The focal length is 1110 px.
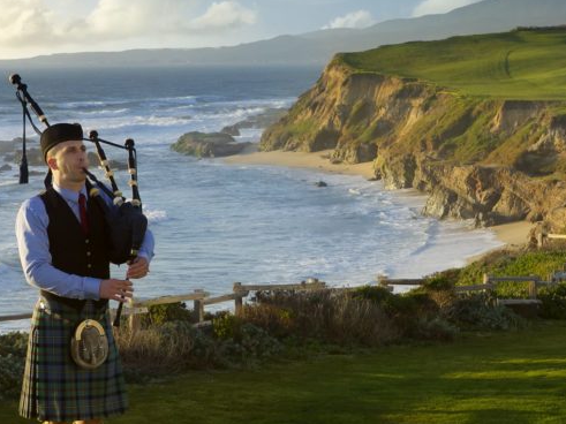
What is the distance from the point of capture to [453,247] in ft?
148

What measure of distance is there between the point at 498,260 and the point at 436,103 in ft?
133

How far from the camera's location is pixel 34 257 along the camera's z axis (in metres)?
7.15

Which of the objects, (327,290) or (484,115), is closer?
(327,290)

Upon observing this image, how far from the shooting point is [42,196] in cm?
741

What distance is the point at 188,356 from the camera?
17.7m

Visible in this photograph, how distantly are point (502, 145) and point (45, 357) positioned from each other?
5408 cm

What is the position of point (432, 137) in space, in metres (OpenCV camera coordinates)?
(9.09, -4.50, 67.34)

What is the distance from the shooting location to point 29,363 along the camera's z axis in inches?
290

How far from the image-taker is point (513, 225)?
163ft

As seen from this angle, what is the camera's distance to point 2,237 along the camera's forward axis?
155ft

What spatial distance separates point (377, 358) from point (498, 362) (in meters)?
2.14

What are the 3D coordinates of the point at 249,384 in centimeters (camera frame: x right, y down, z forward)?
(-51, 263, 1677)

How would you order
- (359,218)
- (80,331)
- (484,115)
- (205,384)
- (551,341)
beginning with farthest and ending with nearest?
(484,115), (359,218), (551,341), (205,384), (80,331)

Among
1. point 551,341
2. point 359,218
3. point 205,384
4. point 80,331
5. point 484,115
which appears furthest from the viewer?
point 484,115

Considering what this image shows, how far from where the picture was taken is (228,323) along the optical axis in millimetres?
18646

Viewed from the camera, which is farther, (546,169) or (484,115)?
(484,115)

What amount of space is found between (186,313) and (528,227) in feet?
103

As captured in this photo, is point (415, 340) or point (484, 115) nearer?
point (415, 340)

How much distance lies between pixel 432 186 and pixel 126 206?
5350 centimetres

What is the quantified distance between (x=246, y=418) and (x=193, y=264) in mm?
26843

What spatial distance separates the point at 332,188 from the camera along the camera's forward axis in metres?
66.7

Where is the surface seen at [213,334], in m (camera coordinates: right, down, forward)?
(-1.17, 2.07, 18.58)
